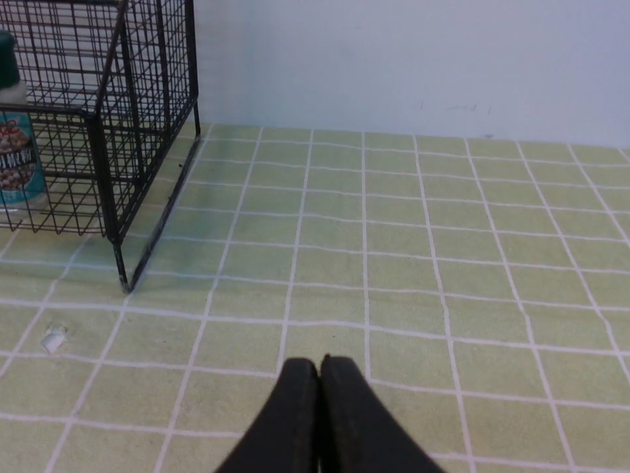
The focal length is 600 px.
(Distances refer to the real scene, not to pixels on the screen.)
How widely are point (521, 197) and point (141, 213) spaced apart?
30.2 centimetres

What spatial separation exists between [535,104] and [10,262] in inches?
18.05

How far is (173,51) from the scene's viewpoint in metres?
0.471

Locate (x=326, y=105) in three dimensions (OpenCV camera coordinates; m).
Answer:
(0.011, -0.123, 0.566)

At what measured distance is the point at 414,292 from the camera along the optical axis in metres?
0.388

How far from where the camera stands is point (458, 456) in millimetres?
287

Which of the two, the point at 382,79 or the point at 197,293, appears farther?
the point at 382,79

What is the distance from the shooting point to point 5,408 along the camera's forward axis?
29.8cm

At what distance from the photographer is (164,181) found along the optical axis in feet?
1.585

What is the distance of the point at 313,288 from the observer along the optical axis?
0.387m

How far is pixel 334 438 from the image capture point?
8.8cm

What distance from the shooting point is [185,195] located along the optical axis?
470 mm

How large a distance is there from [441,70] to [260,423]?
0.502 meters

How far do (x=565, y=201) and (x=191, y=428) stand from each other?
353mm

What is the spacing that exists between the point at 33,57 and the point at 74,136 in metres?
0.085

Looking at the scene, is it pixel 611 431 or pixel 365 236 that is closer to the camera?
pixel 611 431

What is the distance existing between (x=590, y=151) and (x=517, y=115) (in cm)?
7.6

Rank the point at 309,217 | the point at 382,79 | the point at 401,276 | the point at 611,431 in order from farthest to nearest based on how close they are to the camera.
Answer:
the point at 382,79, the point at 309,217, the point at 401,276, the point at 611,431

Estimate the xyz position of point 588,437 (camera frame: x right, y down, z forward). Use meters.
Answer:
(0.136, 0.100, 0.300)

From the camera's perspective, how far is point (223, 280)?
389mm

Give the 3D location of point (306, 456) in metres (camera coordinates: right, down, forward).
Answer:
(-0.001, 0.029, 0.080)

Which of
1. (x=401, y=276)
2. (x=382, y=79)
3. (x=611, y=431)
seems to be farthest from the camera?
(x=382, y=79)

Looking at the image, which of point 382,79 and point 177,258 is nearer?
point 177,258
